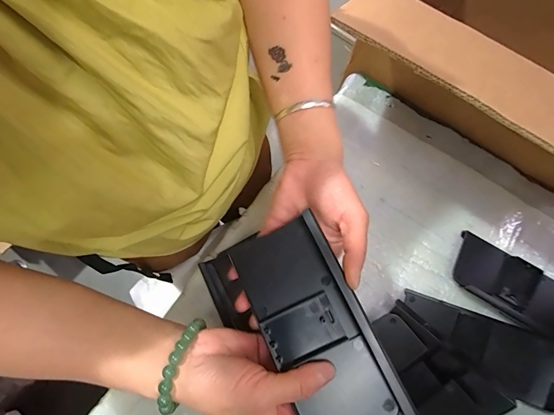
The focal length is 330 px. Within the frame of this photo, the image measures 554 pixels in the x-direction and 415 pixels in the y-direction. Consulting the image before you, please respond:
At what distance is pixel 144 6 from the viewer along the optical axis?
139 mm

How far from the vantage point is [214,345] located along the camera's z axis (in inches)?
10.00

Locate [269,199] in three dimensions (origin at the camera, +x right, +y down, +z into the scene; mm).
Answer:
(-10, -12, 474)

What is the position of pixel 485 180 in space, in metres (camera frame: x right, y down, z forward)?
(0.308, -0.041, 0.497)

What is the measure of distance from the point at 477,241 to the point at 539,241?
0.347 ft

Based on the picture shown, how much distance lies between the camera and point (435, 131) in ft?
1.699

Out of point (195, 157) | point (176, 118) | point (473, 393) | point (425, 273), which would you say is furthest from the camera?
point (425, 273)

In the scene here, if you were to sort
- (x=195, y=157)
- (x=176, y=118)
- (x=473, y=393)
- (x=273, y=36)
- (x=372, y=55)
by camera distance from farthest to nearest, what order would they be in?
(x=372, y=55) > (x=473, y=393) > (x=273, y=36) > (x=195, y=157) > (x=176, y=118)

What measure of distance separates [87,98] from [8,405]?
1269 mm

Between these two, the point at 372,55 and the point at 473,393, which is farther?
the point at 372,55

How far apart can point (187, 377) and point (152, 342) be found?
4.3cm

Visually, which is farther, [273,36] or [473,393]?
[473,393]

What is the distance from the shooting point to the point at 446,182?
49.3 centimetres

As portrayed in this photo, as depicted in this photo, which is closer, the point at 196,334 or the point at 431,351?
the point at 196,334

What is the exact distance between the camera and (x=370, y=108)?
523mm

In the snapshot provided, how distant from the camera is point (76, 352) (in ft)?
0.790

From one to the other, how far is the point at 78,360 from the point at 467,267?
442 millimetres

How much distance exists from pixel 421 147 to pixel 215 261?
13.73 inches

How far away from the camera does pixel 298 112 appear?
0.953ft

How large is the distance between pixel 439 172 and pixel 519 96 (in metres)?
0.134

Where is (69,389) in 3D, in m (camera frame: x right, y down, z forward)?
(-0.631, 0.553, 0.999)

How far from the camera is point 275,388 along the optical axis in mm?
225

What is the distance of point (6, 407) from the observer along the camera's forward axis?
0.974 m
